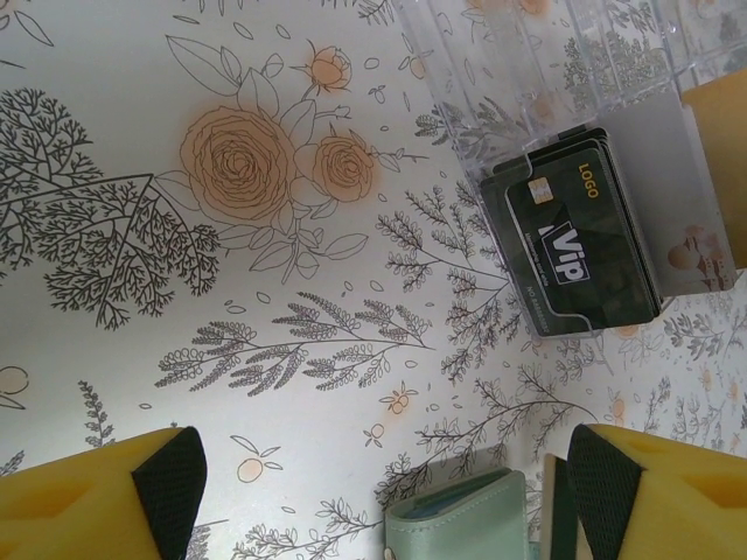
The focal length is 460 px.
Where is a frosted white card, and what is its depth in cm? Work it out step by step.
Pixel: (691, 239)
Endpoints: (639, 101), (709, 292)
Apparent size = sqrt((709 - 639)^2 + (292 - 101)^2) = 203 px
Actual size ≈ 9.3 cm
Distance = focal length * actual size / apparent size = 460 * 9.3 / 203 = 21.1 cm
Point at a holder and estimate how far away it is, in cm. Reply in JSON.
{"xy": [461, 523], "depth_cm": 18.1}
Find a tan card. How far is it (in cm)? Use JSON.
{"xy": [714, 140], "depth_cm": 19.1}
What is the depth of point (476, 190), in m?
0.222
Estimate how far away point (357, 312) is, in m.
0.180
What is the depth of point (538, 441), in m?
0.240
